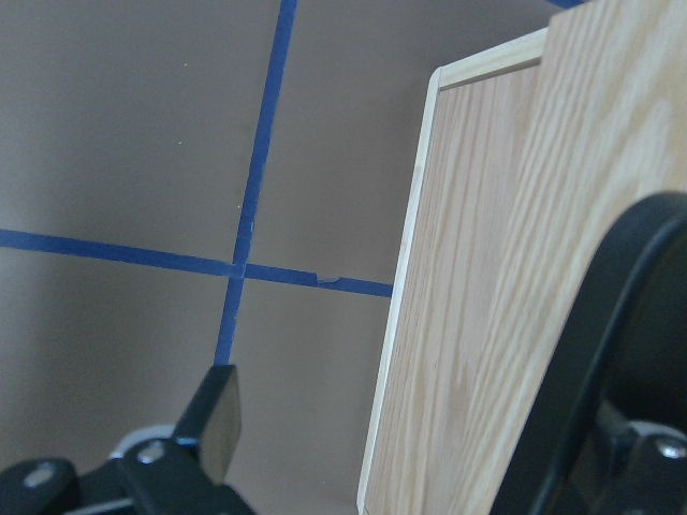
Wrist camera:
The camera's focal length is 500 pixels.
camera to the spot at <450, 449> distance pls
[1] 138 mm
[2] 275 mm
2
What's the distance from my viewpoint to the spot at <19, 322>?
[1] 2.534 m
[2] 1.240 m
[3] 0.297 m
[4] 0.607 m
3
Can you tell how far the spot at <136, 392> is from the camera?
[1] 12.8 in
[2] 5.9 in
1
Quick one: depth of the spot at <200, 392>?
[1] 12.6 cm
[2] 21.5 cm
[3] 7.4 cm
1
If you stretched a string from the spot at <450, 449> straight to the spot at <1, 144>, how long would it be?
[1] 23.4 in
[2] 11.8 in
2
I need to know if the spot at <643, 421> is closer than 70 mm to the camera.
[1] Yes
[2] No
2
